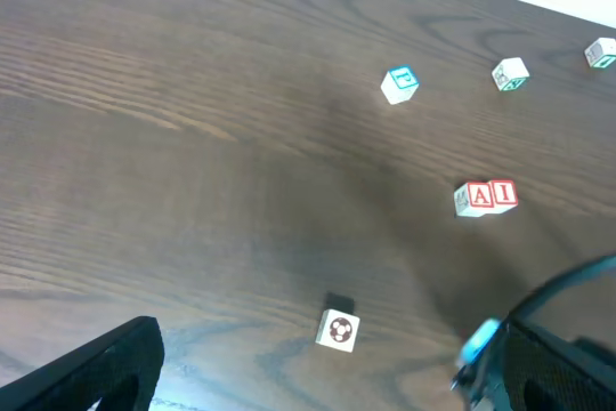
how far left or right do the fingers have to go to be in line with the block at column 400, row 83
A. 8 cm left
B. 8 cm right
B. 8 cm right
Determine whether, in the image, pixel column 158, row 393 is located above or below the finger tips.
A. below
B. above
A. below
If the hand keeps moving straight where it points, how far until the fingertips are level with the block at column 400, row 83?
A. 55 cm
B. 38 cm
B. 38 cm
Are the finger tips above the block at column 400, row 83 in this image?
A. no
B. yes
A. no
